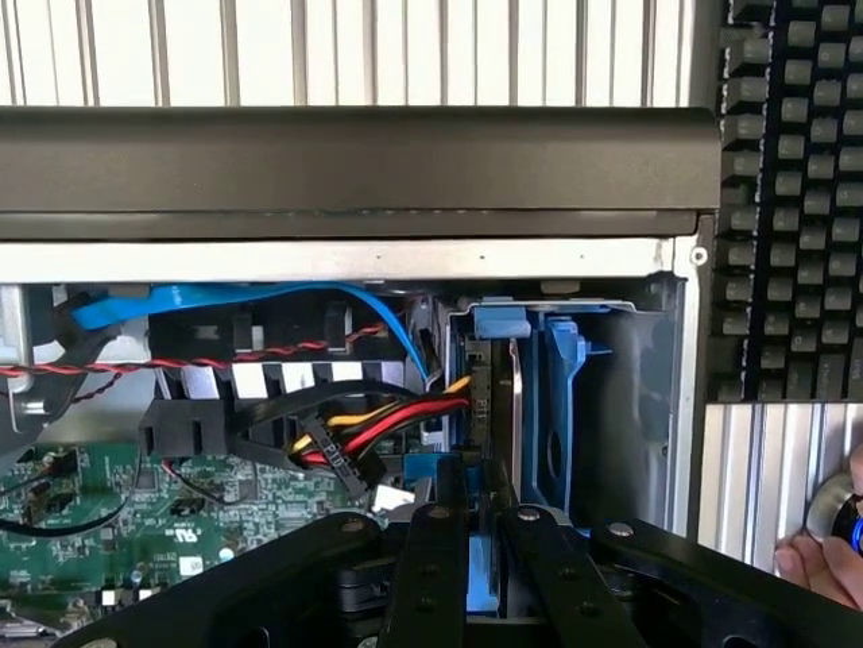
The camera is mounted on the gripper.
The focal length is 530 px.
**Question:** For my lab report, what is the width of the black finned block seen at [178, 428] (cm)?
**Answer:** 2.5 cm.

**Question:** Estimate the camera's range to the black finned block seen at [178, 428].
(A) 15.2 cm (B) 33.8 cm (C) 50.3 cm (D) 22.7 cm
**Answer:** D

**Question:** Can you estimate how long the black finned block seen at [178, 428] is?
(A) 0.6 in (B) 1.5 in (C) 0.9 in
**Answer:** B

